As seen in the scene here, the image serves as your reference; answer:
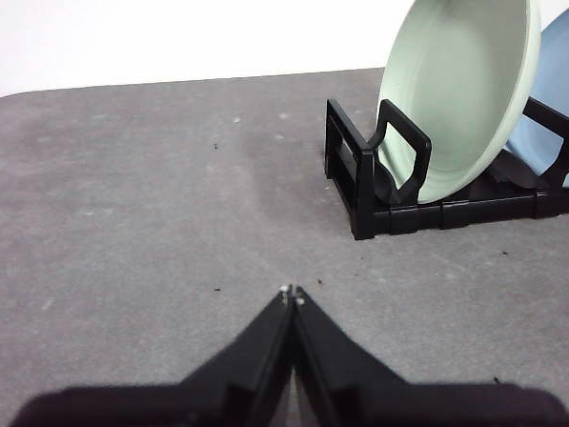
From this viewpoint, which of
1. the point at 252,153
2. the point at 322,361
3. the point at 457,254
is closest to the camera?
the point at 322,361

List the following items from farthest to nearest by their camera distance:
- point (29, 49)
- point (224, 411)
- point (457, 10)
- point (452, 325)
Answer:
point (29, 49) > point (457, 10) > point (452, 325) > point (224, 411)

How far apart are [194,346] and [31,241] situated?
0.18 m

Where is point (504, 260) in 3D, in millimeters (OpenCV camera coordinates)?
(160, 34, 314)

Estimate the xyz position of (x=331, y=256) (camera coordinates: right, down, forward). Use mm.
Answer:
(35, 33, 326)

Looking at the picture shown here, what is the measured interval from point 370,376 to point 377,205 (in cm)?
27.8

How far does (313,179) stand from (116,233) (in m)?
0.18

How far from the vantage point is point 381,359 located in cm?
24.7

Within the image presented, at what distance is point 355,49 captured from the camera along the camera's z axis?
73.0cm

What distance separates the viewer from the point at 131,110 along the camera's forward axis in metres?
0.60

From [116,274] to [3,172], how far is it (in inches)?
9.08

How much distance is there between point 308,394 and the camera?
0.10m

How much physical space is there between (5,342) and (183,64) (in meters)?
0.54

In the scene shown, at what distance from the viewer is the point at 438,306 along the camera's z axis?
0.915 feet

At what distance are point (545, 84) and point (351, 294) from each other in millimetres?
301

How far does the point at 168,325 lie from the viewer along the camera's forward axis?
0.27m

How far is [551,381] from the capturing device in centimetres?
23.1

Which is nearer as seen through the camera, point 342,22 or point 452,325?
point 452,325

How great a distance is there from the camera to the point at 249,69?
0.72 metres

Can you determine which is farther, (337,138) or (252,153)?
(252,153)

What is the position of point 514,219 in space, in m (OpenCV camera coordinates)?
(0.190, 0.005, 0.356)

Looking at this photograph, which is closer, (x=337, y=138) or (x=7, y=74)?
(x=337, y=138)

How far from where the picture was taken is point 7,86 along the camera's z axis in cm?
67.5
